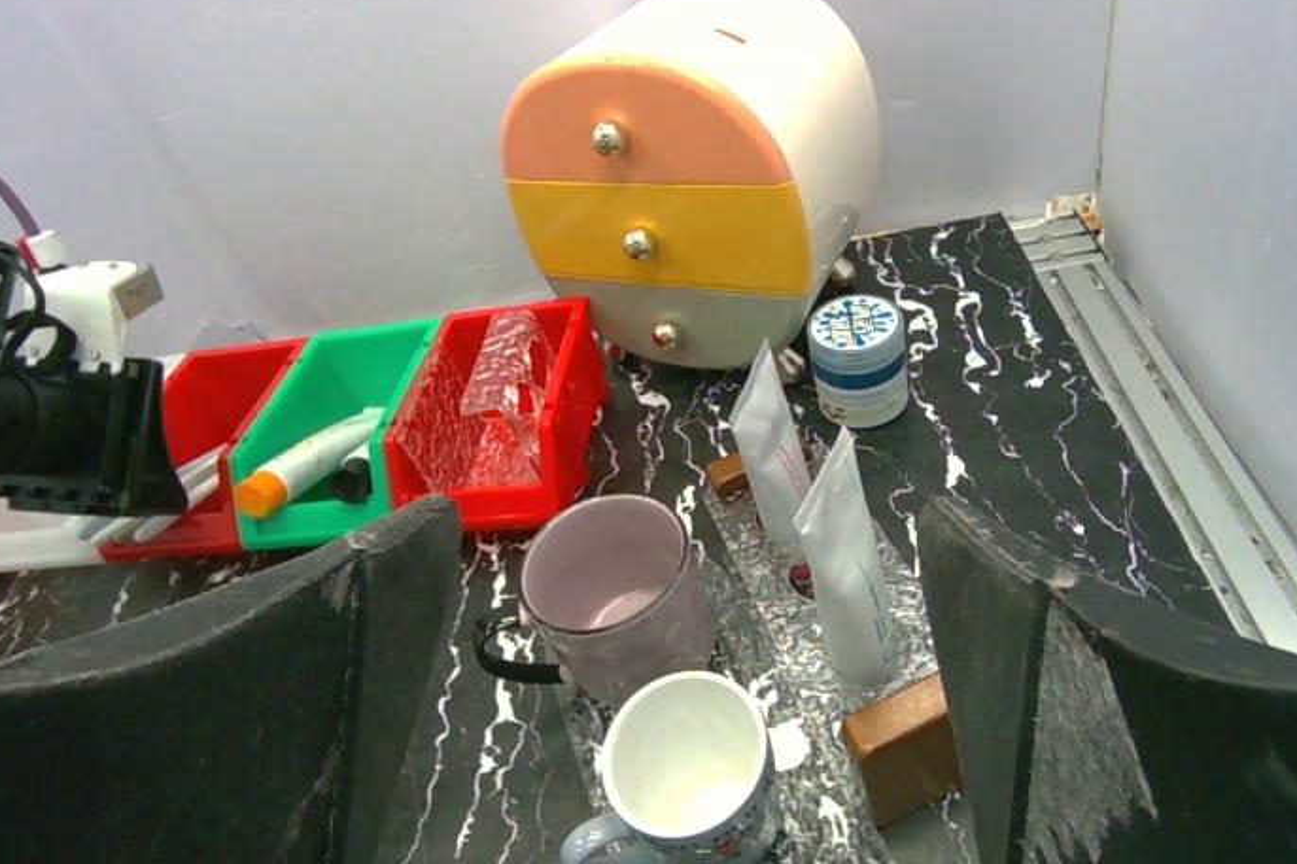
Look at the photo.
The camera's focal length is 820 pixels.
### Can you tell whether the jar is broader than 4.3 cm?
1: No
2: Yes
2

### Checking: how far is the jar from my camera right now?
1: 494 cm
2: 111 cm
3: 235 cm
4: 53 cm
4

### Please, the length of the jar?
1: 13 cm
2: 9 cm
2

